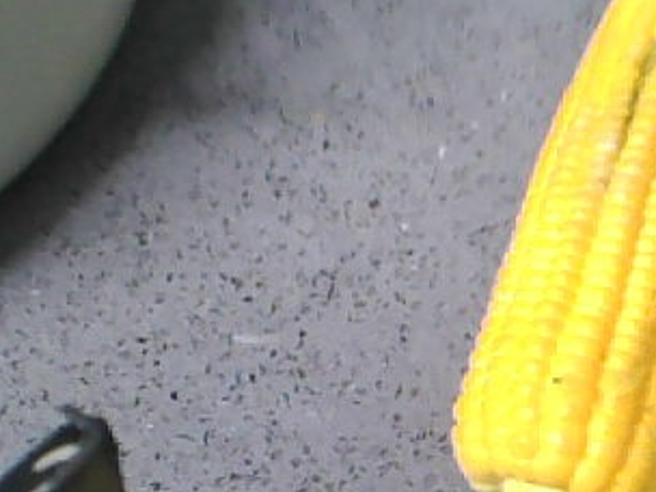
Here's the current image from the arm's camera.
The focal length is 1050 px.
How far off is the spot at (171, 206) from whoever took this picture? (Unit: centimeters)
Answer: 31.9 cm
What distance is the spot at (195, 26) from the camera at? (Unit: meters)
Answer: 0.353 m
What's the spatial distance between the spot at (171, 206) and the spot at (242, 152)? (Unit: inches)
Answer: 1.0 in
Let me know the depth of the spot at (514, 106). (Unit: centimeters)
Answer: 30.2 cm
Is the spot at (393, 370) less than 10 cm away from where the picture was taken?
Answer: No
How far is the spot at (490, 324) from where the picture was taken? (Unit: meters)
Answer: 0.227 m
